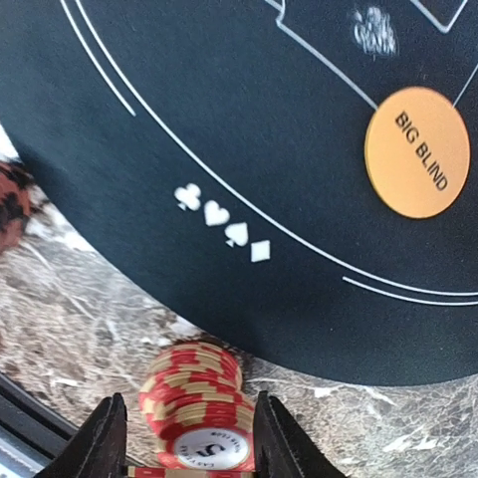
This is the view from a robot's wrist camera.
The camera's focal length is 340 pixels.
lateral/vertical alignment correction for the orange button
Answer in mm. No need to be exact. Spell it out.
Answer:
Right eighty-four millimetres and up seventy-four millimetres
In the approach direction, what's the distance between the fingertips and the orange button? Answer in mm. No need to be exact. Spell it out.
Answer:
Forty-six millimetres
